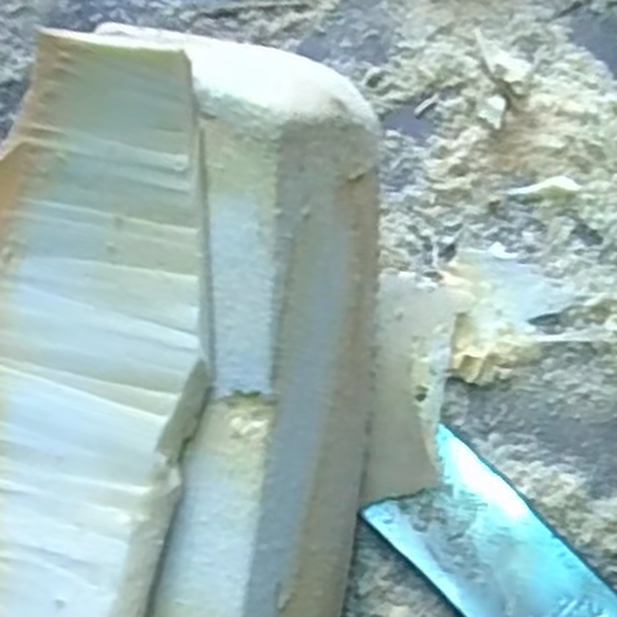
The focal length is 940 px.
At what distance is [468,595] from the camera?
521 mm

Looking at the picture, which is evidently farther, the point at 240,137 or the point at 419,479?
the point at 419,479

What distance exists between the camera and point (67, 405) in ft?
1.382

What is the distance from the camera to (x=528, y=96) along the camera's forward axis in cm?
63.7

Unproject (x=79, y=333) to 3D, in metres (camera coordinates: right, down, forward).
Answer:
(-0.100, 0.012, 0.430)

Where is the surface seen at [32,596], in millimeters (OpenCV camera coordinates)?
(-113, 120, 394)

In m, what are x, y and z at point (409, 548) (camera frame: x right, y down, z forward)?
(0.059, 0.140, 0.532)

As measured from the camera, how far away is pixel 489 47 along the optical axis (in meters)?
0.655

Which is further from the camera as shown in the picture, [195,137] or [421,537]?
[421,537]

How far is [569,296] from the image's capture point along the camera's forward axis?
0.587 metres

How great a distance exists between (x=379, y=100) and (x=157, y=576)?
375mm

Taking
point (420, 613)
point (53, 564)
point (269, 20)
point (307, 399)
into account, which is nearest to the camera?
point (53, 564)

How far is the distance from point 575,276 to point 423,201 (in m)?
0.111

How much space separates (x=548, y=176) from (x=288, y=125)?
25.0 cm

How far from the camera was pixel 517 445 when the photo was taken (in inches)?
21.85

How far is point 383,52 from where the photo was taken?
2.198 feet

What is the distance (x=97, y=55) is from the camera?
1.410 feet

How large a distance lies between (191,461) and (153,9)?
39.4cm

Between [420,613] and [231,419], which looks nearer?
[231,419]

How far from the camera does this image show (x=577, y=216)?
60.8 centimetres

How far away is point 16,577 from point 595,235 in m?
0.405

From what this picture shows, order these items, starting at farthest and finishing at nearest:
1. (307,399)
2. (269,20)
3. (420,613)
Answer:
1. (269,20)
2. (420,613)
3. (307,399)
